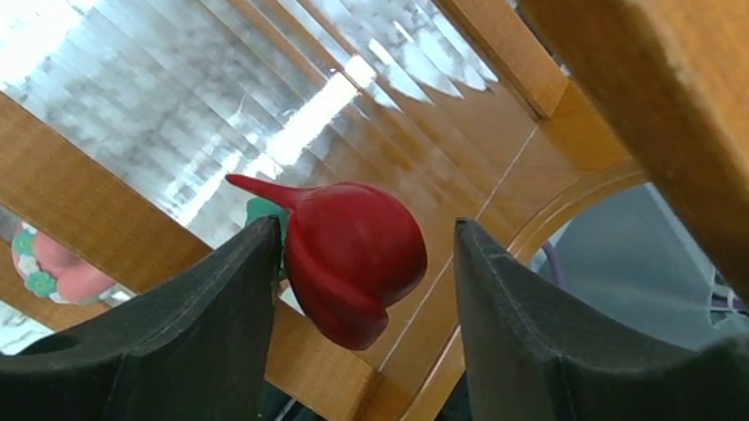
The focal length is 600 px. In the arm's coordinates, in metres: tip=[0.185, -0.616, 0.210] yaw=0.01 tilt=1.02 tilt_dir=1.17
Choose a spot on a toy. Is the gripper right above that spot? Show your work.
Toy: pixel (354, 244)
Going straight down, the gripper lands at: (366, 231)
Offset right in the image ~ -0.013 m
Offset up in the image ~ -0.001 m
Image right, in the arm's axes = (cos(yaw), sin(yaw)) = (cos(0.01), sin(0.01)) = (1.000, 0.010)
Image up, in the arm's axes = (-sin(yaw), cos(yaw)) = (-0.010, 1.000)
Move = offset right * image right + offset up * image up = -0.013 * (1.000, 0.010) + (-0.001) * (-0.010, 1.000) = (-0.013, -0.001) m
New position = tip + move = (0.185, -0.616) + (-0.013, -0.001) = (0.172, -0.617) m
Distance to move = sqrt((-0.013)**2 + (-0.001)**2) = 0.013 m
Lined up (within 0.02 m)? 0.013 < 0.02, so yes
